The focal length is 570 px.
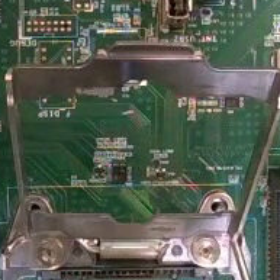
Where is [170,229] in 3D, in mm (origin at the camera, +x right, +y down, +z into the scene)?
(9, 27, 171)

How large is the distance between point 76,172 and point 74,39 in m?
0.040

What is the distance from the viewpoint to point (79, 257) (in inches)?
6.61

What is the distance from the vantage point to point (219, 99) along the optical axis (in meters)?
0.179

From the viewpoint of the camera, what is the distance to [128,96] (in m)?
0.176

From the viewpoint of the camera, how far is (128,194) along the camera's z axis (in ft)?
0.576

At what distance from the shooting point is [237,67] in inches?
7.07

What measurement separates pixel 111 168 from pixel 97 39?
39 millimetres

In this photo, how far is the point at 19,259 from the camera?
0.167 metres

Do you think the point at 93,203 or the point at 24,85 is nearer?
the point at 24,85

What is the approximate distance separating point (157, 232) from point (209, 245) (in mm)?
16

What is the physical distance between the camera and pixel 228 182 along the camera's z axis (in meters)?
0.179

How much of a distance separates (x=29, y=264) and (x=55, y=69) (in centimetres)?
7.1

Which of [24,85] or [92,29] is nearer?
[24,85]

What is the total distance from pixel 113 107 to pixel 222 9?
45mm

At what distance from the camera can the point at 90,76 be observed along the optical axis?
0.407 ft

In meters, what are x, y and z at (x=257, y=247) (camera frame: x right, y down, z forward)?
(0.036, 0.033, 0.178)

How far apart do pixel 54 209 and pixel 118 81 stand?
2.46 inches

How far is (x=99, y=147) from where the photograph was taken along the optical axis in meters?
0.175

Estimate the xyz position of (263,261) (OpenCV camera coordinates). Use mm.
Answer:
(38, 38, 178)
